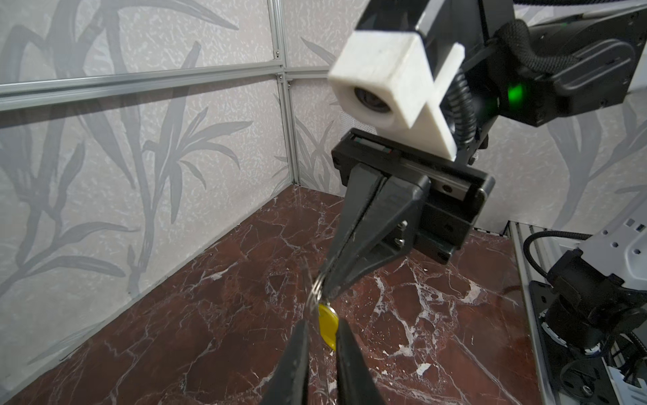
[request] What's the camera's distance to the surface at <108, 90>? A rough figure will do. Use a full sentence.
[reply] Relative to the camera, the surface at <108, 90> sits at a depth of 389 millimetres.
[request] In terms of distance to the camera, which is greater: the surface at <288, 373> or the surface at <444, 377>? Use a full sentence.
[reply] Of the surface at <288, 373> and the surface at <444, 377>, the camera is farther from the surface at <444, 377>.
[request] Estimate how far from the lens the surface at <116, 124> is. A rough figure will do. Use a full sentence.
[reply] In camera coordinates, the surface at <116, 124> has a depth of 436 millimetres.
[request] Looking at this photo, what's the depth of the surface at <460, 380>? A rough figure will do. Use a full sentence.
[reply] The surface at <460, 380> lies at roughly 343 millimetres from the camera.
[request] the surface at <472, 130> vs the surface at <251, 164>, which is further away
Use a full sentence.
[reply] Of the surface at <472, 130> and the surface at <251, 164>, the one with the larger depth is the surface at <251, 164>.
